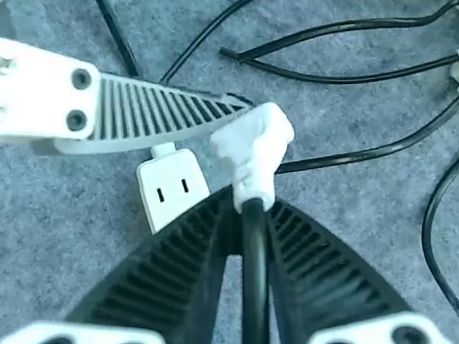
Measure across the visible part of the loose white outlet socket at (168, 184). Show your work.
True span ≈ 2.9 cm
Edges: (140, 194), (202, 173)
Span in pixels = √((202 − 140)² + (194 − 173)²) = 65 px
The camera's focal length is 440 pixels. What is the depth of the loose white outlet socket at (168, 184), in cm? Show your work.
Distance from the camera = focal length × true span / span in pixels = 440 × 2.9 / 65 = 19.6 cm
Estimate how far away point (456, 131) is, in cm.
24.7
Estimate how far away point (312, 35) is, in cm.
22.2
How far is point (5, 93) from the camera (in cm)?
9.9
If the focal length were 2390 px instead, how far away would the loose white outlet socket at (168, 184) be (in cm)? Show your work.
Distance from the camera = focal length × true span / span in pixels = 2390 × 2.9 / 65 = 106.6 cm
